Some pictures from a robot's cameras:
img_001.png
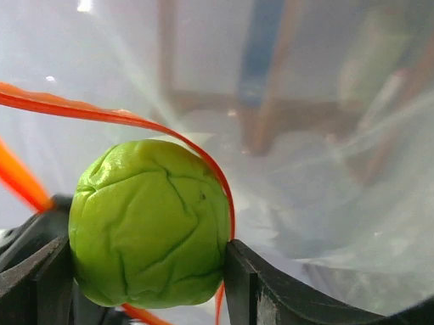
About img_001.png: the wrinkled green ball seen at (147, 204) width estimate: 2.3 inches
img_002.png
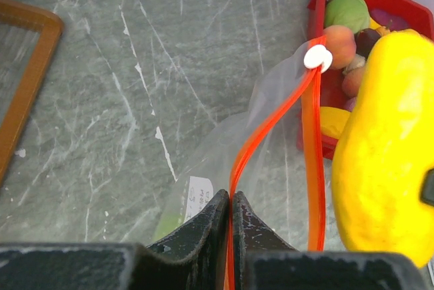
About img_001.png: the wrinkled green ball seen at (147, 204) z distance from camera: 4.9 inches
